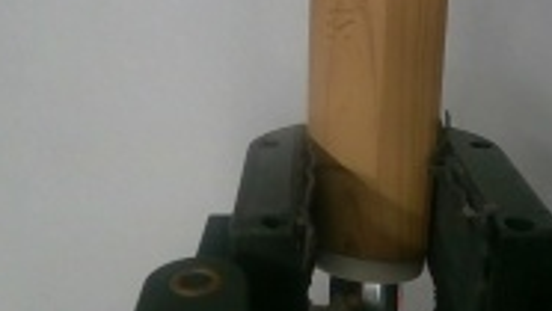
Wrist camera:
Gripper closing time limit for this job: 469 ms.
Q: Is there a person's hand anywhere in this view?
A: No, there is no hand in view.
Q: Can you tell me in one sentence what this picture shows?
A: A light-brown wooden rod with a pale band at its lower end stands upright between two dark gripper jaws, in front of a plain pale background.
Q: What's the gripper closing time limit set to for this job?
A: The gripper closing time limit is 469 ms.
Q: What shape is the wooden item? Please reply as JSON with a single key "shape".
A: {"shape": "cylindrical"}
Q: how far past point column 158, row 282 is point column 310, row 158, depth-wise
A: Approximately 1.1 in
